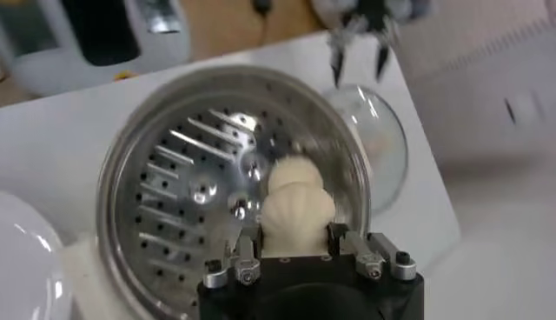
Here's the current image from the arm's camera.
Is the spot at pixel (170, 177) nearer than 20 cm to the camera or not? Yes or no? No
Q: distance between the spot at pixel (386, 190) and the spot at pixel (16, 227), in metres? Approx. 0.642 m
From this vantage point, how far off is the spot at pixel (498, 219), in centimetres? Approx. 75.8 cm
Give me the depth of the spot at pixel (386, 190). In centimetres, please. Approx. 63.9 cm
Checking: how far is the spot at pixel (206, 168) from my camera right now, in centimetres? Approx. 35.6 cm
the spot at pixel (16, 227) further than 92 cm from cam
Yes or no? No
